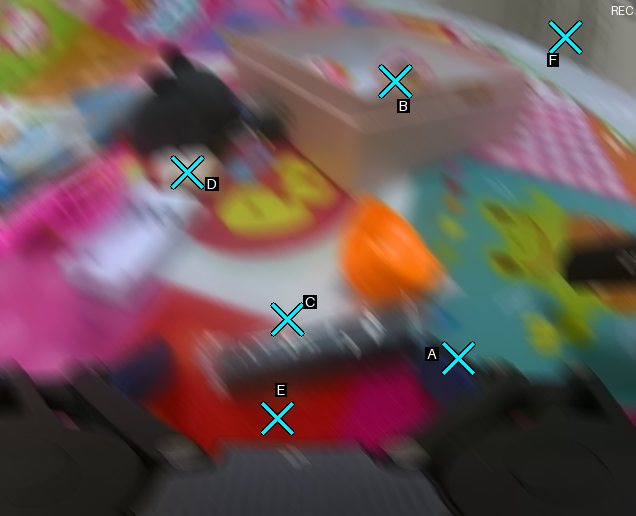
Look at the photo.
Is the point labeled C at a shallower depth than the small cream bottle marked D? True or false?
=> true
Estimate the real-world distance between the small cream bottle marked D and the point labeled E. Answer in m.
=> 0.159
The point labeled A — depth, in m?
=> 0.113
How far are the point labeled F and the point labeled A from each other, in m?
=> 1.757
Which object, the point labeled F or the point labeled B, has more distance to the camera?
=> point labeled F
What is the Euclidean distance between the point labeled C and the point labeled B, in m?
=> 0.258
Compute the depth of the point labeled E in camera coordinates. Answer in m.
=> 0.133
